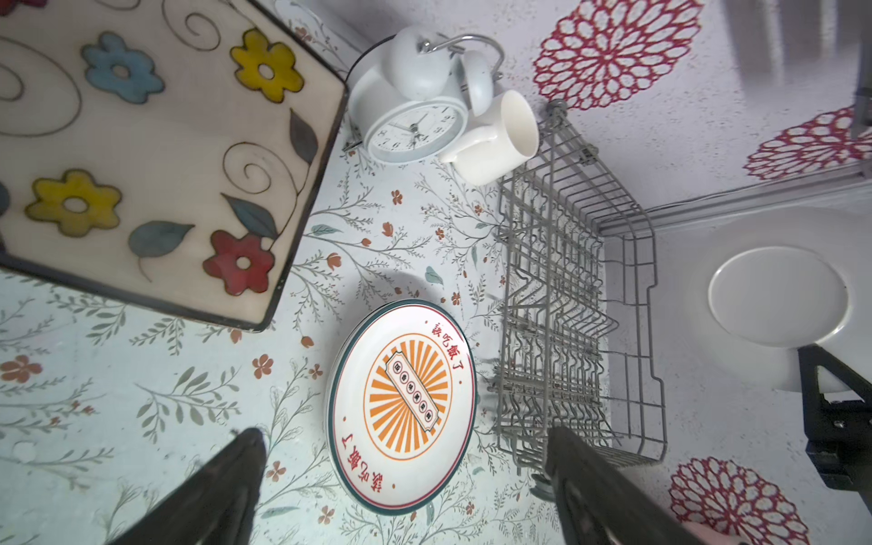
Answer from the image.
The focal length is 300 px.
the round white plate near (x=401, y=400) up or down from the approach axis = down
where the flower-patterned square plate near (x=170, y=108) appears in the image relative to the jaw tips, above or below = above
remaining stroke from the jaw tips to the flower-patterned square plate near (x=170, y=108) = 14.4 cm
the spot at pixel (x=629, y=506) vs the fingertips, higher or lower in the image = lower
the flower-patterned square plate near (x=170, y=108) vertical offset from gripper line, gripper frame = 8.7 cm up
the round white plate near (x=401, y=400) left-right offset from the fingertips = 1.3 cm to the left
